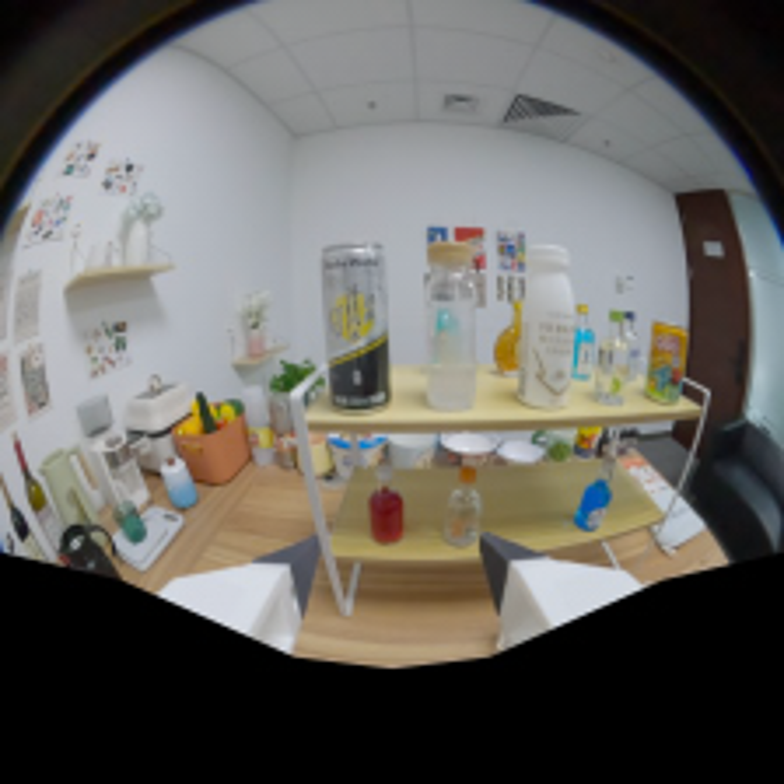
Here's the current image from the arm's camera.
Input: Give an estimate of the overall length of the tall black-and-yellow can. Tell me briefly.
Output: About 13.3 centimetres.
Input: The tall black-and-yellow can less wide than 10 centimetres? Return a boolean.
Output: True
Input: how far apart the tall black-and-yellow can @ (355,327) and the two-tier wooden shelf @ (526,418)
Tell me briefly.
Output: Looks like 16.2 centimetres.
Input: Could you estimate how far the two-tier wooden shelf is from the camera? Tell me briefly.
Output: 24.4 centimetres, roughly.
